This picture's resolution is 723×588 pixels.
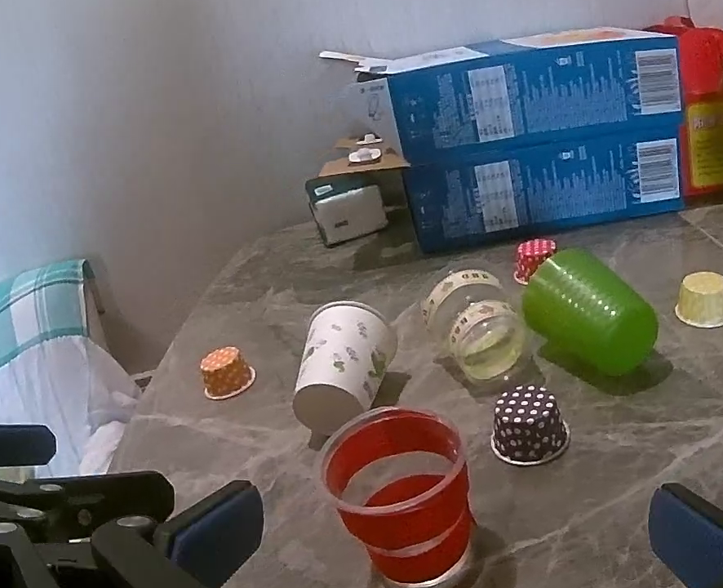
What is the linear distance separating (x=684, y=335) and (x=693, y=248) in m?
0.161

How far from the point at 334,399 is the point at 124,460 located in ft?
0.687

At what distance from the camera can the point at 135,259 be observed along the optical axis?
0.974m

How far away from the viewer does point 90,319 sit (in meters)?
0.927

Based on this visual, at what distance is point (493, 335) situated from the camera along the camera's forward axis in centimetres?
40.9

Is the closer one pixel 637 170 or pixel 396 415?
pixel 396 415

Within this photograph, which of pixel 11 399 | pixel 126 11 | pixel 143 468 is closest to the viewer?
pixel 143 468

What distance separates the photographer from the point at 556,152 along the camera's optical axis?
613 mm

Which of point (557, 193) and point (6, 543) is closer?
point (6, 543)

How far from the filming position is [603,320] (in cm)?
37.4

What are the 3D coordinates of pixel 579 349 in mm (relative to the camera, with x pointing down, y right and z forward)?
(37, 148, 395)

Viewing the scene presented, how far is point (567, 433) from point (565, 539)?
8.4 cm

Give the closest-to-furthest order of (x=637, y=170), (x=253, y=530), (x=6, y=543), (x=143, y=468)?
(x=6, y=543)
(x=253, y=530)
(x=143, y=468)
(x=637, y=170)

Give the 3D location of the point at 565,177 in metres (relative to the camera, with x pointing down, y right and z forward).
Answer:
(-0.129, 0.216, 0.624)

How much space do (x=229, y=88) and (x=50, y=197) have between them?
36.6 centimetres

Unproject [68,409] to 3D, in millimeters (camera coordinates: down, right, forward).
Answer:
(176, -487, 904)

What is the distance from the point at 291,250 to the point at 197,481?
449 millimetres

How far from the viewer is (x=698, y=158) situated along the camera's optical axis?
612mm

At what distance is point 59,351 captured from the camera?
2.937 feet

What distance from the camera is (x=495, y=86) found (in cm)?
58.6

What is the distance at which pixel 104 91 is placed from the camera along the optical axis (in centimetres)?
86.4

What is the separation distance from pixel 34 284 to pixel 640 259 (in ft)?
2.947

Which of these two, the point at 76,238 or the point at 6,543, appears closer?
the point at 6,543
